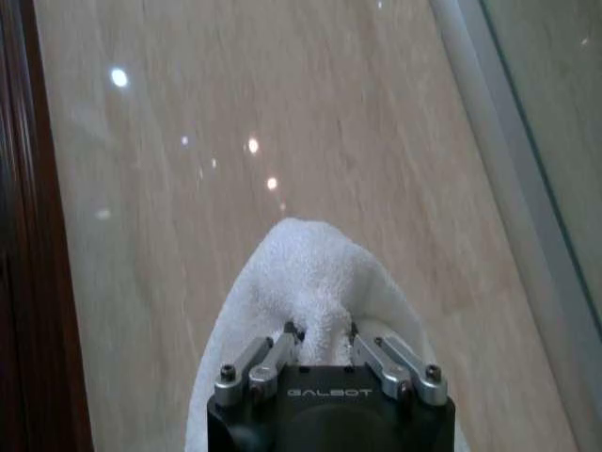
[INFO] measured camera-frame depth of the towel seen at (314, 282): 19 cm
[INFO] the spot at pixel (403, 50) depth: 37 cm
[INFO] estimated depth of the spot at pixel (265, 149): 37 cm
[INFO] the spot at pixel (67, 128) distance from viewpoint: 39 cm
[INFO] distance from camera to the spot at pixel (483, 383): 32 cm
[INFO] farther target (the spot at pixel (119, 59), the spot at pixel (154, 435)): The spot at pixel (119, 59)
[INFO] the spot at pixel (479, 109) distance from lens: 34 cm
